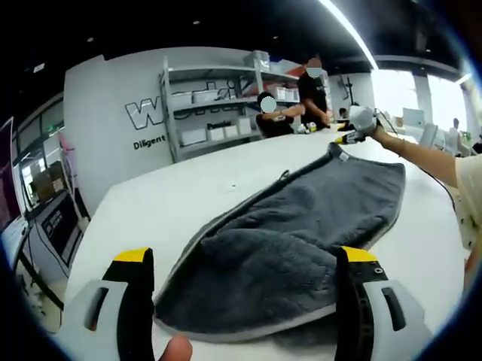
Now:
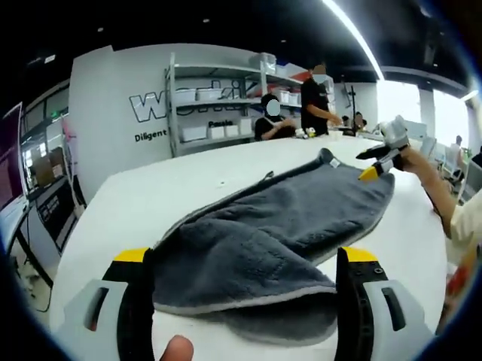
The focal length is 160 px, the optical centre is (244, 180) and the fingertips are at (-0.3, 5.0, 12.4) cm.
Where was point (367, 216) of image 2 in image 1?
[388, 210]
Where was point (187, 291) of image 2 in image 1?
[223, 315]
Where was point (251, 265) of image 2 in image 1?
[295, 278]
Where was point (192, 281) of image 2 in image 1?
[227, 303]
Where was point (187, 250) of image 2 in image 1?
[215, 268]
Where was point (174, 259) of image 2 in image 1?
[201, 280]
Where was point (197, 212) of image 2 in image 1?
[216, 222]
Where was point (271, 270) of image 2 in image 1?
[319, 280]
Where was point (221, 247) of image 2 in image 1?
[254, 261]
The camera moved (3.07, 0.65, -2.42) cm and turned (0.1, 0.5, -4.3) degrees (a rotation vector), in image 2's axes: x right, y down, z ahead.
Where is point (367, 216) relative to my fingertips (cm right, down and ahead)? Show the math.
Same point in image 1: (388, 210)
Lens distortion: too large to triangulate
Depth ≈ 22.0 cm
Right of the camera ≈ 22.2 cm
Down from the camera ≈ 6.5 cm
From the fingertips = (right, down, depth) - fingertips = (22.2, 6.5, 22.0) - (-0.3, 5.0, 12.4) = (22.5, 1.5, 9.6) cm
Between the fingers? no
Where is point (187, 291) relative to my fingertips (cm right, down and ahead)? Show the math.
Same point in image 1: (223, 315)
Lens distortion: too large to triangulate
Depth ≈ 13.9 cm
Right of the camera ≈ -6.3 cm
Down from the camera ≈ 12.3 cm
From the fingertips = (right, down, depth) - fingertips = (-6.3, 12.3, 13.9) - (-0.3, 5.0, 12.4) = (-6.0, 7.3, 1.5) cm
Between the fingers? no
